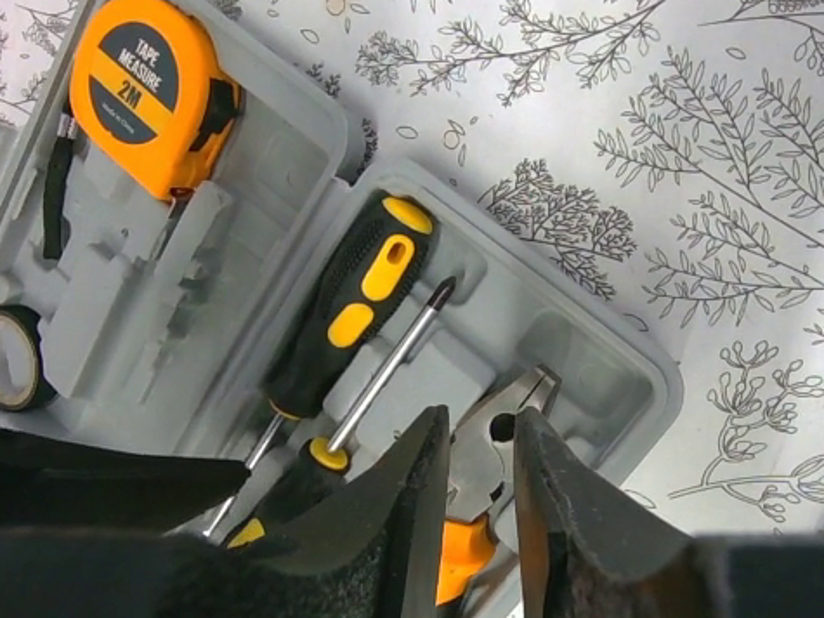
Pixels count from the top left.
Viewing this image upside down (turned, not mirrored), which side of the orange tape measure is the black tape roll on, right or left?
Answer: right
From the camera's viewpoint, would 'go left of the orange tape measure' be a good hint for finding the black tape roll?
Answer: yes
